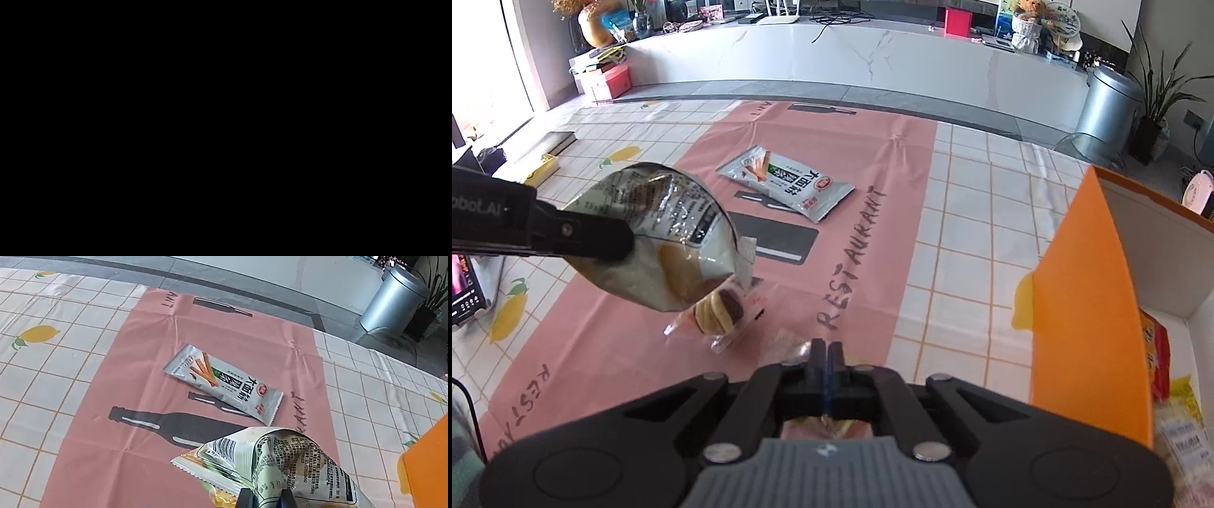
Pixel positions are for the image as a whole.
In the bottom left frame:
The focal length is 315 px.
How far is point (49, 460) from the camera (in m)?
0.232
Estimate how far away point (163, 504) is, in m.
0.253
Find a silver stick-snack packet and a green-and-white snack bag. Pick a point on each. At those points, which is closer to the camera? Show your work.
Silver stick-snack packet: pixel (227, 385), depth ≈ 36.0 cm
Green-and-white snack bag: pixel (290, 461), depth ≈ 15.3 cm
Compare the depths: 15.3 < 36.0
Answer: green-and-white snack bag
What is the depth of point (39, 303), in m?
0.345
